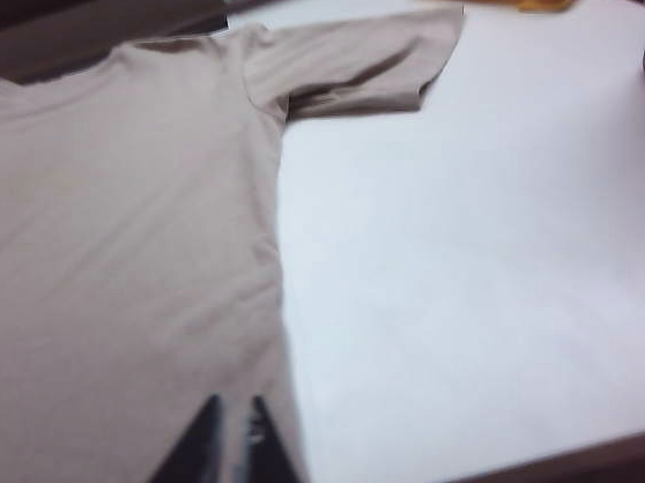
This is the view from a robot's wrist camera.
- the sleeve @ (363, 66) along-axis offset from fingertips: 41.2 cm
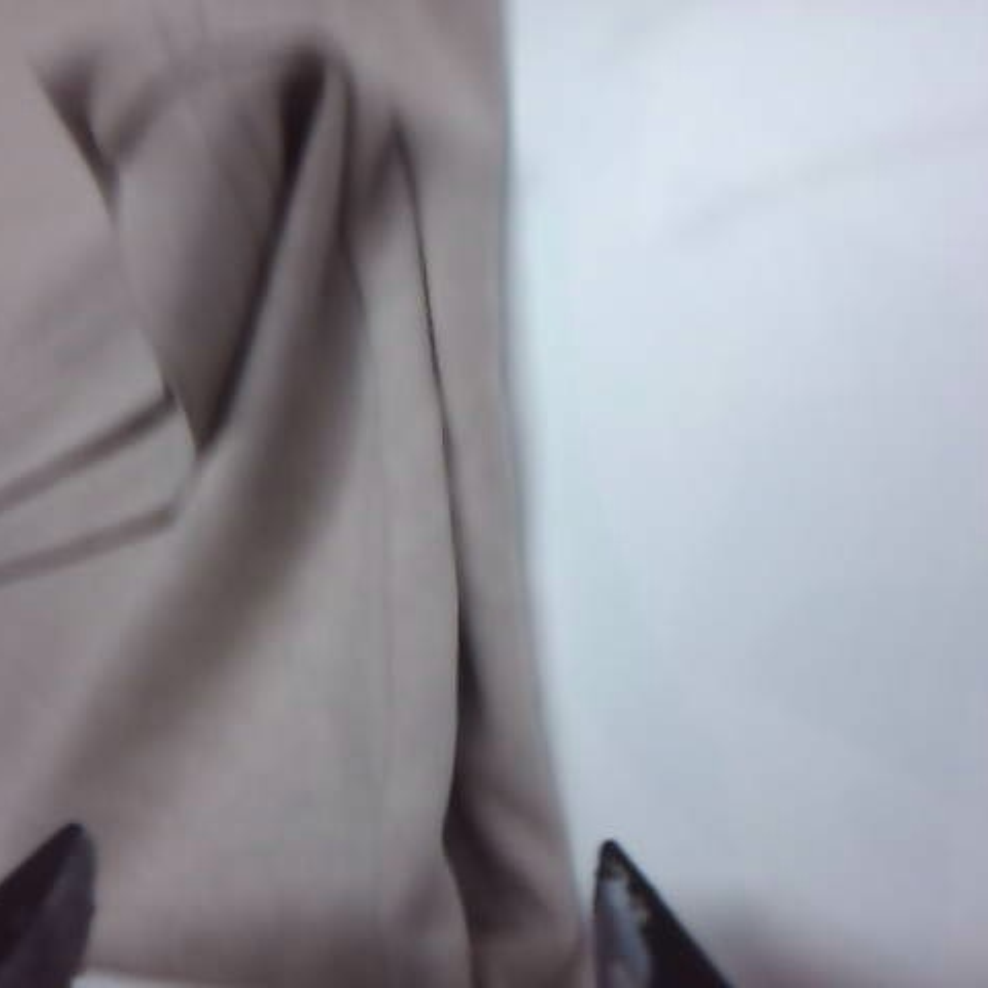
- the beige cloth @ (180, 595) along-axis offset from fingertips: 7.7 cm
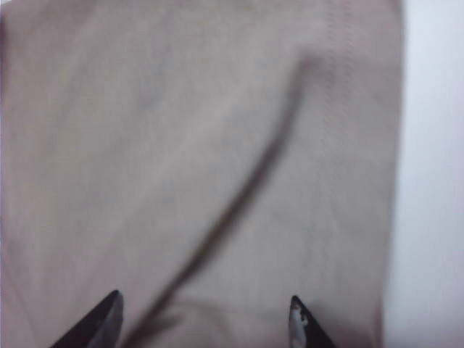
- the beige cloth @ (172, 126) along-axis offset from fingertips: 7.6 cm
